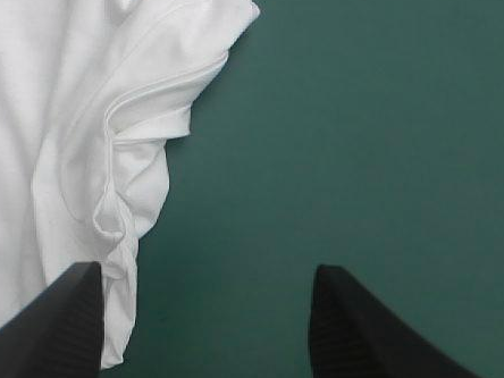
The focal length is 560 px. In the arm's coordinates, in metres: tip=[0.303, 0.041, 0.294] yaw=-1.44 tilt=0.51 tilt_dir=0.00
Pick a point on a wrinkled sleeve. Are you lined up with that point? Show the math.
Wrinkled sleeve: at (148, 114)
Going straight down, the gripper lands at: (175, 260)
Error right in the image ≈ -0.019 m
Error up in the image ≈ 0.080 m
Image right, in the arm's axes = (cos(yaw), sin(yaw)) = (cos(-1.44), sin(-1.44)) = (0.130, -0.991)
Image up, in the arm's axes = (-sin(yaw), cos(yaw)) = (0.991, 0.130)
Move = error right × image right + error up × image up = -0.019 × (0.130, -0.991) + 0.080 × (0.991, 0.130) = (0.077, 0.029) m
Target = tip + move = (0.303, 0.041) + (0.077, 0.029) = (0.380, 0.070) m
Distance to move = √(0.077² + 0.029²) = 0.082 m
Lined up (within 0.02 m)? 0.082 ≥ 0.02, so no
